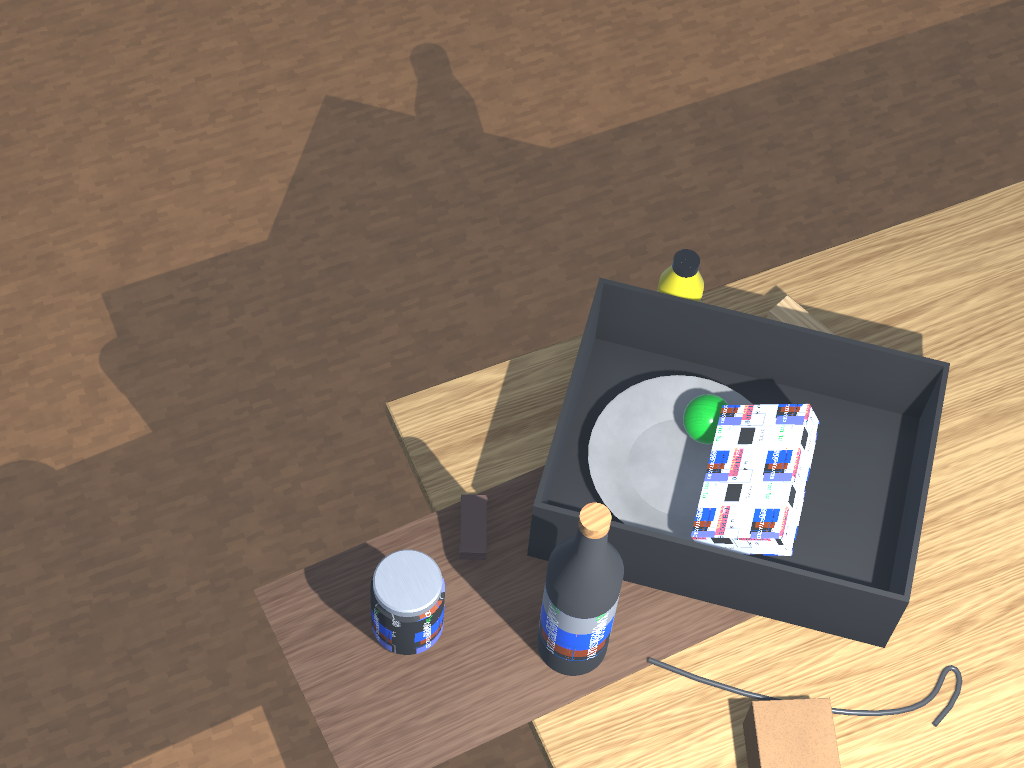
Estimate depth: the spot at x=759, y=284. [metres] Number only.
2.32
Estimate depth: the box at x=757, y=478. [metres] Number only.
2.07
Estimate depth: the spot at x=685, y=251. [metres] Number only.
2.15
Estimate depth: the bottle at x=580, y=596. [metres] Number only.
1.89
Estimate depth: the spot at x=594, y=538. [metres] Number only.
1.82
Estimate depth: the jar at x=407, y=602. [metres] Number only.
1.97
